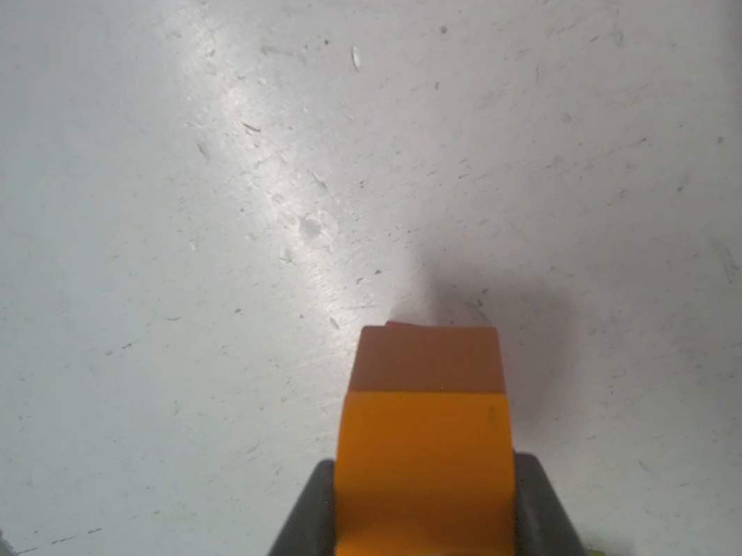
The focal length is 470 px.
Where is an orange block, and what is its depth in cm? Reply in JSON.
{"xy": [426, 476], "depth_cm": 8.1}
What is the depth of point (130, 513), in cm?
16.8
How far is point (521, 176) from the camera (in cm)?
11.9
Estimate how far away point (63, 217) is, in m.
0.136
